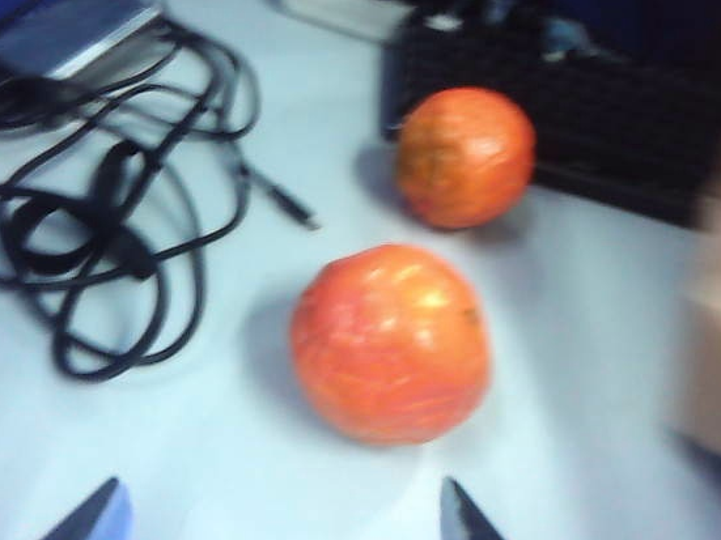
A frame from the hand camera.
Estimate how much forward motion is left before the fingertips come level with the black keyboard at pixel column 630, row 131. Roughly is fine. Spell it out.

Three hundred thirty-four millimetres.

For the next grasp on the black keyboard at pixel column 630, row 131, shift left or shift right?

Right.

